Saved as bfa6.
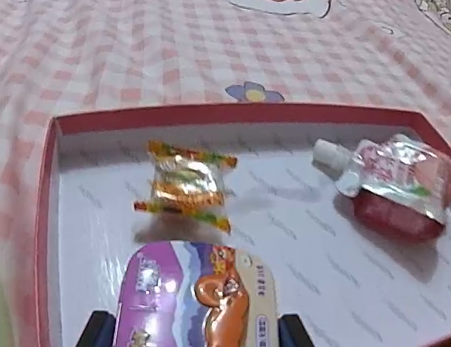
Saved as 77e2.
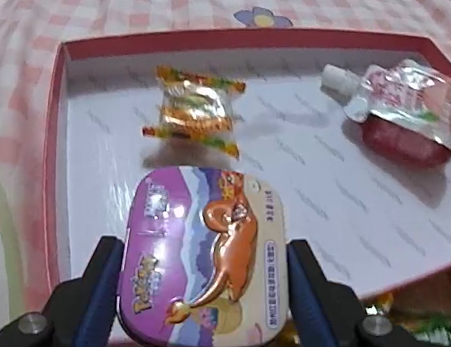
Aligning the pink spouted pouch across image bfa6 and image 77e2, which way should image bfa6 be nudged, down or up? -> up
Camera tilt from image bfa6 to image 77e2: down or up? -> down
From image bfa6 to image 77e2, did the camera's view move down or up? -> down
